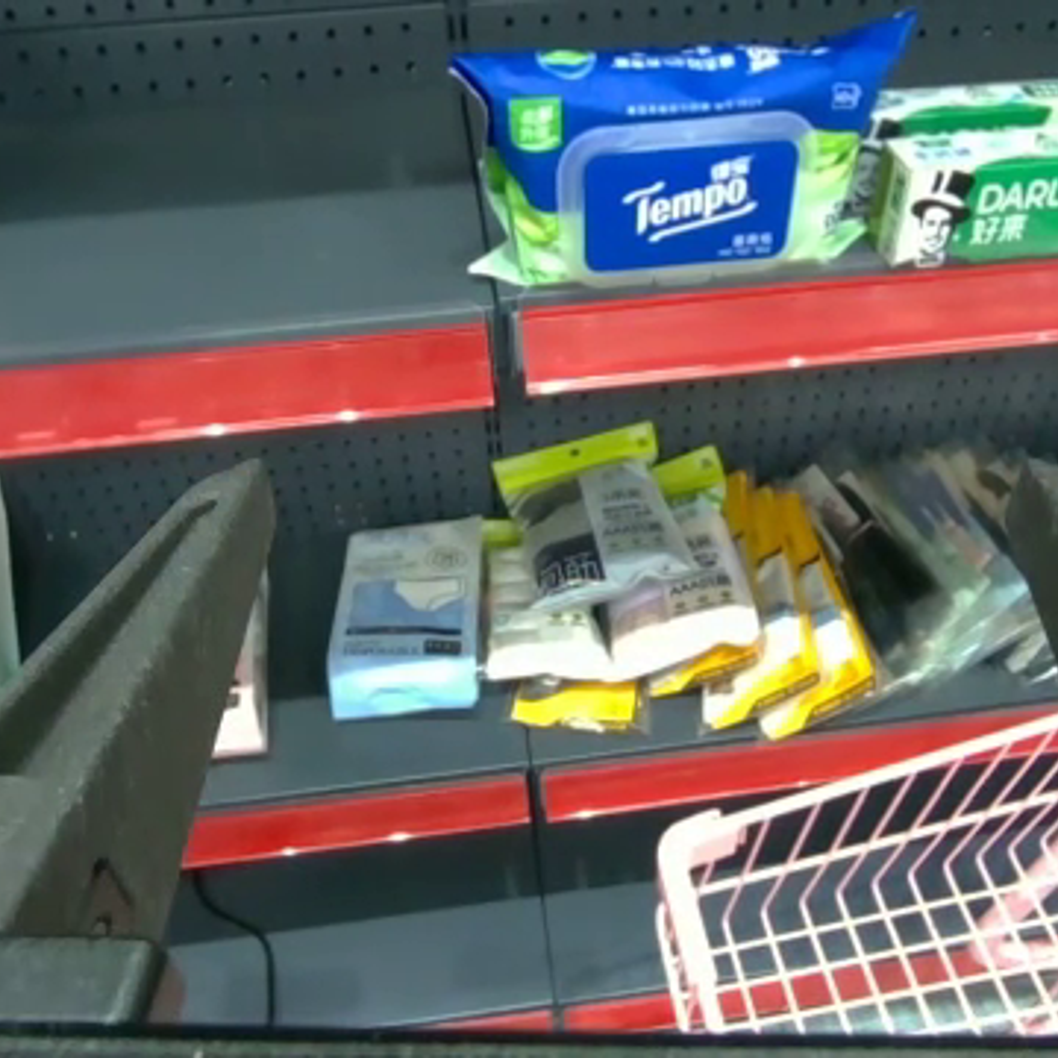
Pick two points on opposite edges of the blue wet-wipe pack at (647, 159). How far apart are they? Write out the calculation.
Physical span ≈ 16.4 cm
Endpoints: (487, 175), (859, 140)
Span in the image = sqrt((859 - 487)^2 + (175 - 140)^2) = 374 px
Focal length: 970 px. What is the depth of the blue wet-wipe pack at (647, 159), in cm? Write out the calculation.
Depth = focal length * physical span / span in the image = 970 * 16.4 / 374 = 42.5 cm
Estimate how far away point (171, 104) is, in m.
0.651
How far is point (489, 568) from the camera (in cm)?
85.3
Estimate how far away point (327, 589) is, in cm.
88.1
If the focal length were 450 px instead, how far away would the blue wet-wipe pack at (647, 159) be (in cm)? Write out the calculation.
Depth = focal length * physical span / span in the image = 450 * 16.4 / 374 = 19.7 cm
